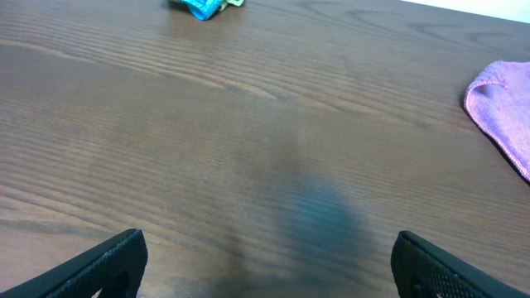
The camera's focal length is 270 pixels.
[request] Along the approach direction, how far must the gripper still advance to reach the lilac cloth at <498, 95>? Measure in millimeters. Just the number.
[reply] 276
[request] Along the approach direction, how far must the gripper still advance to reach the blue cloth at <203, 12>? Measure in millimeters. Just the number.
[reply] 350
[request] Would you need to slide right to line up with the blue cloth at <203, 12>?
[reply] No
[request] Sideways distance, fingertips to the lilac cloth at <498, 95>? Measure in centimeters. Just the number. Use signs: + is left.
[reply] -30.4
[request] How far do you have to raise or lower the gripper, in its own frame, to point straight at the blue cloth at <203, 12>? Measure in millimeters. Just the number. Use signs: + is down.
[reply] -80
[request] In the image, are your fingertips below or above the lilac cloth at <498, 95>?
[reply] Below
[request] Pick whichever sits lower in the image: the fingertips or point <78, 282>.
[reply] Point <78, 282>
